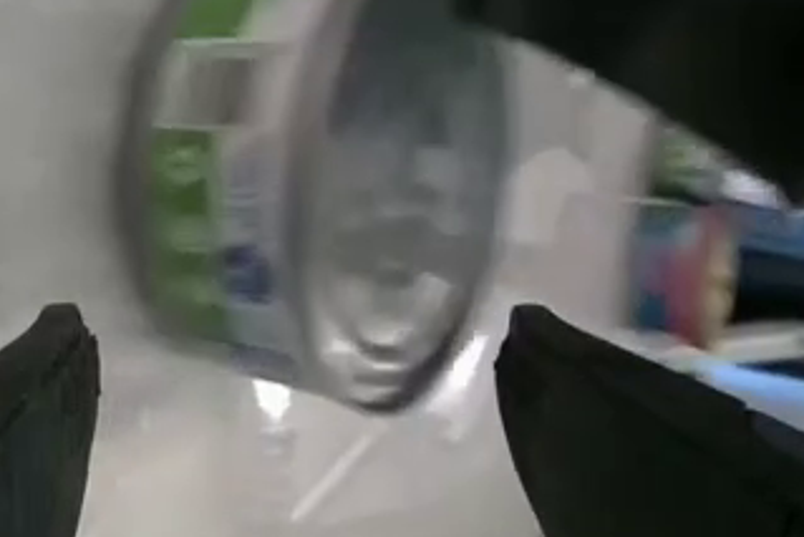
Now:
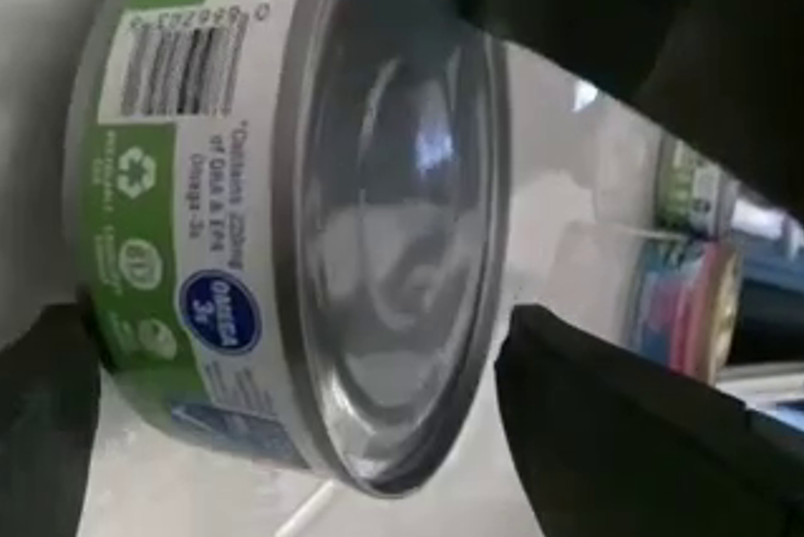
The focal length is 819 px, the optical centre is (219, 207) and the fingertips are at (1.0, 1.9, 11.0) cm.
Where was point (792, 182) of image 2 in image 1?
[760, 159]
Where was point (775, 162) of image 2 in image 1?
[745, 142]
